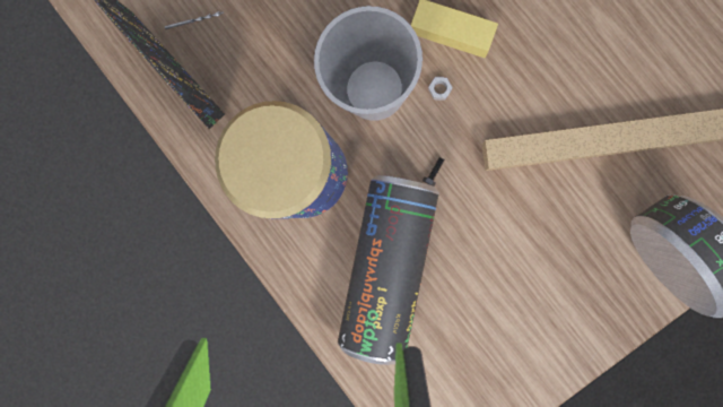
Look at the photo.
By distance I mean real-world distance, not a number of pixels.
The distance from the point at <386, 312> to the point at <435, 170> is 12.0 centimetres.
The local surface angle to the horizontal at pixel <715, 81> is 0°.
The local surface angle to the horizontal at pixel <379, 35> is 82°.
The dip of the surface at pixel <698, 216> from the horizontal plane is 43°.
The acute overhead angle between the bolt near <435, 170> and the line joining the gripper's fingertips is 63°.
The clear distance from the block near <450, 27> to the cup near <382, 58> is 2.6 centimetres.
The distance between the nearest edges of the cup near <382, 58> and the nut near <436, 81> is 1.7 centimetres.
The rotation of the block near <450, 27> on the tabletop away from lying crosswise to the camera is 20°.
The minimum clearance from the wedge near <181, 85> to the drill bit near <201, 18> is 1.1 centimetres.
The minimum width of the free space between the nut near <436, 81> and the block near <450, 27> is 2.7 centimetres.
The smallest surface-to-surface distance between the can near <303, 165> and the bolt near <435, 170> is 6.0 centimetres.
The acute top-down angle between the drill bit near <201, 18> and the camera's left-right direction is 13°.
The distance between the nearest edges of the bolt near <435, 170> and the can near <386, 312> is 0.4 centimetres.
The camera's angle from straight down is 5°.
